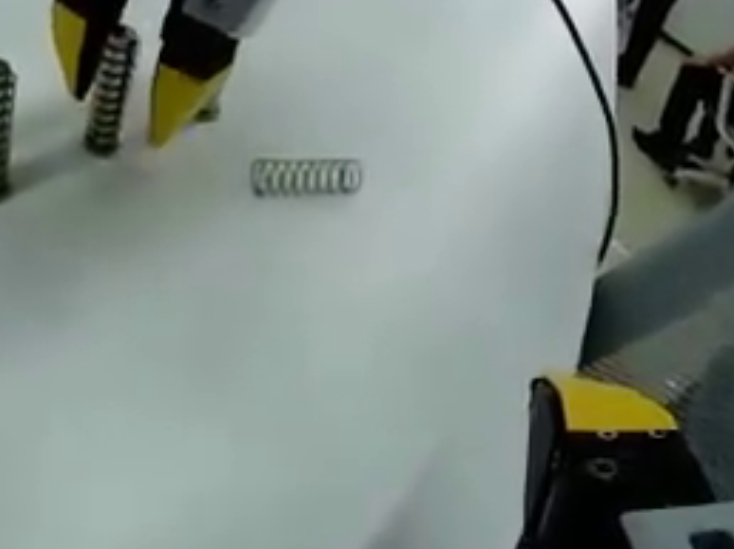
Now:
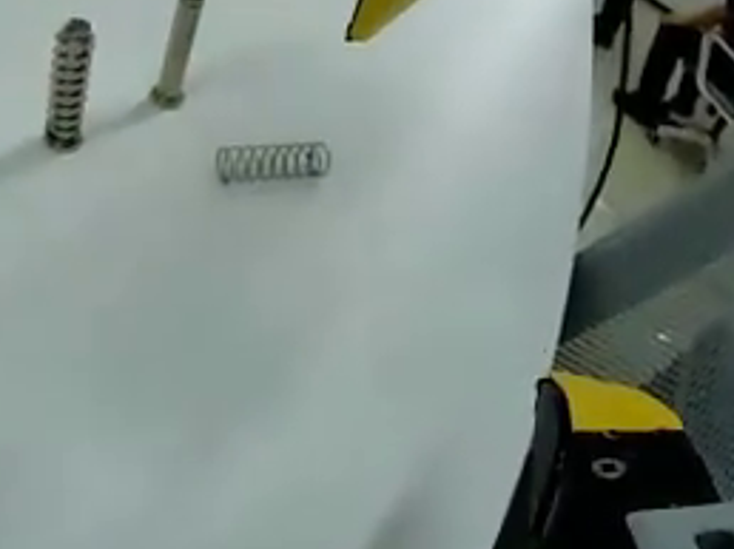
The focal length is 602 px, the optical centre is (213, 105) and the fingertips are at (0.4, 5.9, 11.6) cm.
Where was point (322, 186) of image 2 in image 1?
[353, 202]
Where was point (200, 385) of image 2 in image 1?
[227, 387]
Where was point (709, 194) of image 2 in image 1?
[724, 222]
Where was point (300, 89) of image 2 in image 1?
[336, 107]
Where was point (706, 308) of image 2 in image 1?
[722, 331]
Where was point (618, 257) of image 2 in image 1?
[636, 282]
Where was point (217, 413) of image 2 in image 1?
[241, 416]
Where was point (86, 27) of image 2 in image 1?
[131, 33]
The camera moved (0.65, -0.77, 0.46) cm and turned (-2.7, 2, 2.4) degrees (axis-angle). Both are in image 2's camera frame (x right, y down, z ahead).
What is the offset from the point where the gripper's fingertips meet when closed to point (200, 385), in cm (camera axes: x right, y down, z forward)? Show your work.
Match in image 1: (227, 387)
Lens distortion: noticeable, but triangulation still works here
Corrected for the turn = (227, 387) rotated by (2.7, -2, -2.4) degrees = (217, 353)
Disparity in y = 353 − 385 = -32 px
Pixels from centre = 353 − 105 = 248 px
Depth = (focal length × move down − pixels from centre × move ahead) / disparity = (602 × (-0.77) − 248 × 0.46) / (-32) = (-463.54 − 114.08) / (-32) = -577.62 / (-32) = 18.1 cm
Right of the camera ≈ -0.4 cm
Down from the camera ≈ 9.1 cm
From the fingertips = (right, down, depth) − fingertips = (-0.4, 9.1, 18.1) − (0.4, 5.9, 11.6) = (-0.8, 3.2, 6.5) cm
If I closed now, would that point be between the fingertips? no
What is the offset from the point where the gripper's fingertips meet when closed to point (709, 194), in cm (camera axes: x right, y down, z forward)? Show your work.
Match in image 1: (724, 222)
Lens distortion: too large to triangulate
Depth by eye ≈ 21.9 cm
Right of the camera ≈ 24.4 cm
Down from the camera ≈ 4.4 cm
From the fingertips = (right, down, depth) − fingertips = (24.4, 4.4, 21.9) − (0.4, 5.9, 11.6) = (24.0, -1.5, 10.3) cm
If I closed now, would that point be between the fingertips? no
